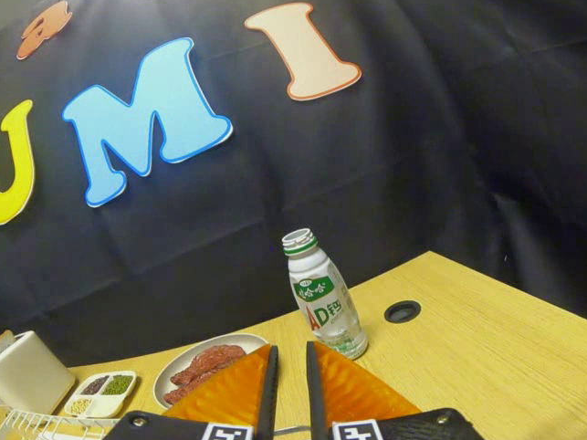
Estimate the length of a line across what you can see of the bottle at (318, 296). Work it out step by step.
True size ~ 6.3 cm
Edges: (297, 306), (346, 285)
Size in pixels = sqrt((346 - 297)**2 + (306 - 285)**2) = 53 px
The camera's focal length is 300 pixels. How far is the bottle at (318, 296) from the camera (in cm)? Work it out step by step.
Distance = focal length * true size / size in pixels = 300 * 6.3 / 53 = 35.7 cm
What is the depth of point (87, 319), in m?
0.550
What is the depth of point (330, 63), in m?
0.535
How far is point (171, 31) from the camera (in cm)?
49.4
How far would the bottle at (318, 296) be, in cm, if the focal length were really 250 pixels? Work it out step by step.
Distance = focal length * true size / size in pixels = 250 * 6.3 / 53 = 29.7 cm
